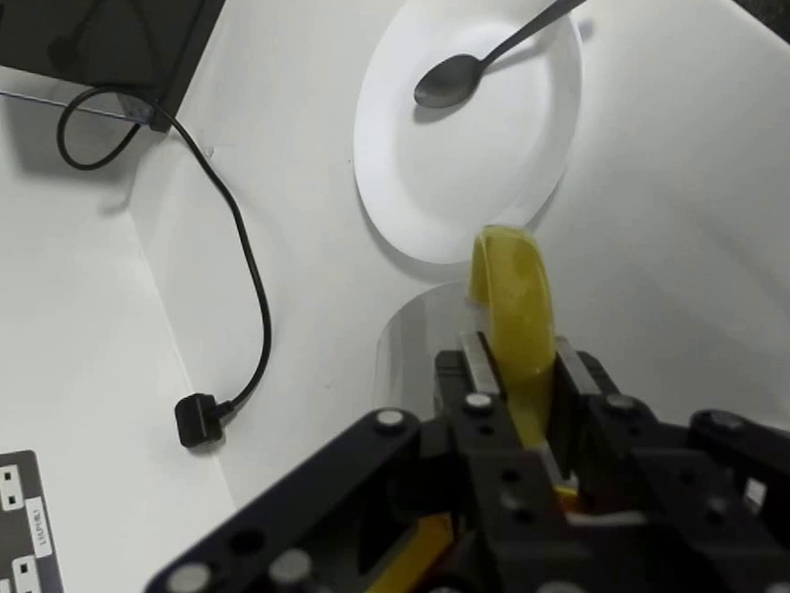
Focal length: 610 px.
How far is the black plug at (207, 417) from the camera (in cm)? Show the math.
True size ≈ 5.1 cm
Endpoints: (177, 423), (228, 413)
Apparent size = √((228 − 177)² + (423 − 413)²) = 52 px
Distance from the camera = focal length × true size ÷ apparent size = 610 × 5.1 ÷ 52 = 59.8 cm
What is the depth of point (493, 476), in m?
0.10
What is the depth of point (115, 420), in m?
0.60
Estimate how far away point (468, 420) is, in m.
0.12
